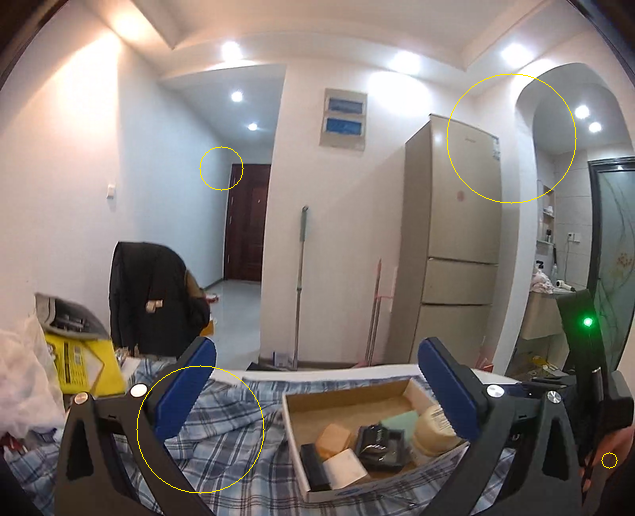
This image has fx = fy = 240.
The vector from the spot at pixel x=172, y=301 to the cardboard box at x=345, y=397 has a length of 1.19m.
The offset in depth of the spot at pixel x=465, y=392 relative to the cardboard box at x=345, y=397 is -0.31m.
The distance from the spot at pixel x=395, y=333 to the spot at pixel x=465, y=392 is 1.64m.
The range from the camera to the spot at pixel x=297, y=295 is 1.65m.
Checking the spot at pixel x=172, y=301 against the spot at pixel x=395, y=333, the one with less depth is the spot at pixel x=172, y=301.
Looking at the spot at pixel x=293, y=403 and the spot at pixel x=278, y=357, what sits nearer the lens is the spot at pixel x=293, y=403.
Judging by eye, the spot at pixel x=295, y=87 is 1.48m from the camera.
